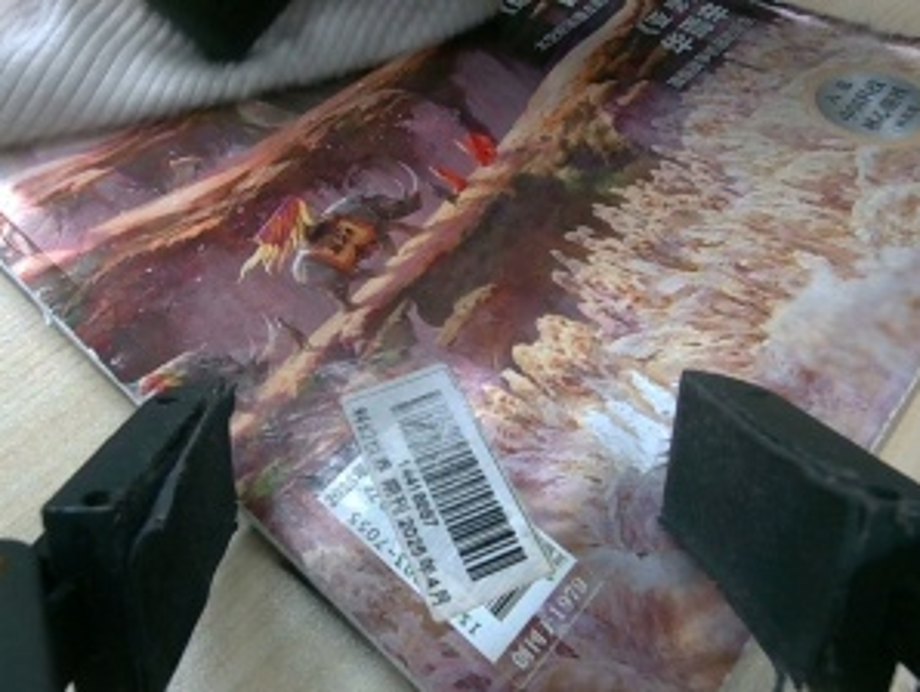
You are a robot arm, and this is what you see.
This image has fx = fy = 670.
Width-wise, the barcode sticker near <449, 505> comes in at 19 mm.
End to end, the barcode sticker near <449, 505> spans about 39 mm.
The Euclidean distance from the barcode sticker near <449, 505> to the magazine near <640, 189> measures 82 mm.
